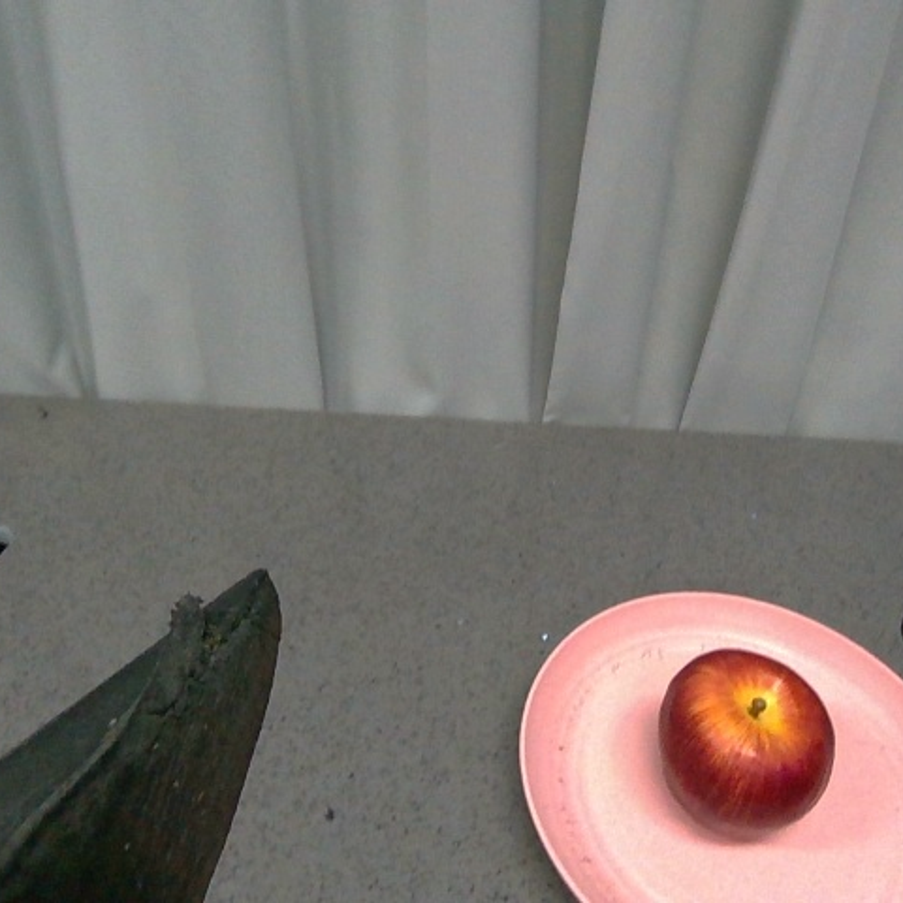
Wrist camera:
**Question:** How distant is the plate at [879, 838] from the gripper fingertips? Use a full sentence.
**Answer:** The plate at [879, 838] sits 35.4cm from the gripper's fingertips.

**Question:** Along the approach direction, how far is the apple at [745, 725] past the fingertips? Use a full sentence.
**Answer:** The axial distance from the jaws to the apple at [745, 725] is 15.5cm.

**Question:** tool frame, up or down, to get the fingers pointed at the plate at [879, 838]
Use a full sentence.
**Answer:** For pointing at the plate at [879, 838], the required vertical shift in the tool frame is down.

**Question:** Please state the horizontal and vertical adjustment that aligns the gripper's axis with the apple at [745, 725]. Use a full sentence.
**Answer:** The in-plane displacement from the gripper axis to the apple at [745, 725] amounts to 9.4cm right and 20.4cm down.

